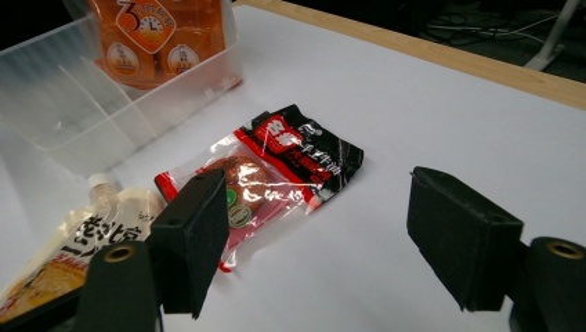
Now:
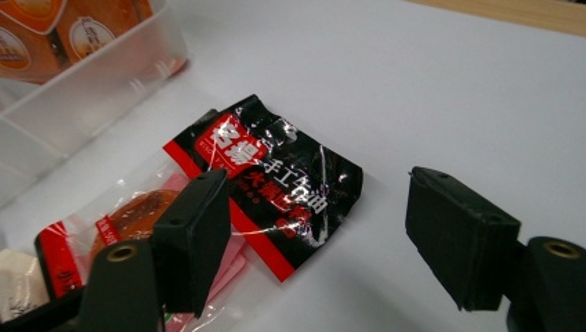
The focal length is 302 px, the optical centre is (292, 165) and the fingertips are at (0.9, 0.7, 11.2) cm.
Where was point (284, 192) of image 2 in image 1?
[314, 162]
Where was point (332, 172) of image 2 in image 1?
[345, 153]
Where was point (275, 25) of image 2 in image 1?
[306, 59]
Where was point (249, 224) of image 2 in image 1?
[293, 177]
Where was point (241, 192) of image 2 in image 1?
[287, 161]
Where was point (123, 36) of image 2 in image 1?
[207, 60]
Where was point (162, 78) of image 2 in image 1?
[224, 89]
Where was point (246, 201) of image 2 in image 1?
[291, 165]
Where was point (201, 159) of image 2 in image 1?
[259, 141]
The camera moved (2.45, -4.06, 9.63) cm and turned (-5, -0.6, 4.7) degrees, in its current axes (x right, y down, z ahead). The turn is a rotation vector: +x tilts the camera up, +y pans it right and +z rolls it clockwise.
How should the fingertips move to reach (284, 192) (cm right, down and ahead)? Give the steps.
In image 1: (314, 162)
Lens distortion: small
Corrected for the turn = (314, 162) rotated by (5, 0.6, -4.7) degrees = (316, 134)
Shift in y = 134 - 192 = -58 px
Pixels from centre = 134 - 165 = -31 px
Depth = (focal length * move down - pixels from centre * move ahead) / shift = (302 * (-4.06) - (-31) * 9.63) / (-58) = (-1226.12 - (-298.53)) / (-58) = -927.59 / (-58) = 16.0 cm
Right of the camera = (x - centre x) * depth / focal length = (284 - 292) * 16.0 / 302 = -0.4 cm
Down from the camera = (y - centre y) * depth / focal length = (192 - 165) * 16.0 / 302 = 1.4 cm
From the fingertips = (right, down, depth) - fingertips = (-0.4, 1.4, 16.0) - (0.9, 0.7, 11.2) = (-1.3, 0.7, 4.8) cm
Would the fingertips close on that exact spot? no
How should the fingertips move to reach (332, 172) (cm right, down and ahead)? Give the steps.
In image 1: (345, 153)
Lens distortion: small
Corrected for the turn = (345, 153) rotated by (5, 0.6, -4.7) degrees = (346, 122)
Shift in y = 122 - 172 = -50 px
Pixels from centre = 122 - 165 = -43 px
Depth = (focal length * move down - pixels from centre * move ahead) / shift = (302 * (-4.06) - (-43) * 9.63) / (-50) = (-1226.12 - (-414.09)) / (-50) = -812.03 / (-50) = 16.2 cm
Right of the camera = (x - centre x) * depth / focal length = (332 - 292) * 16.2 / 302 = 2.1 cm
Down from the camera = (y - centre y) * depth / focal length = (172 - 165) * 16.2 / 302 = 0.4 cm
From the fingertips = (right, down, depth) - fingertips = (2.1, 0.4, 16.2) - (0.9, 0.7, 11.2) = (1.2, -0.3, 5.0) cm
Would the fingertips close on that exact spot? no
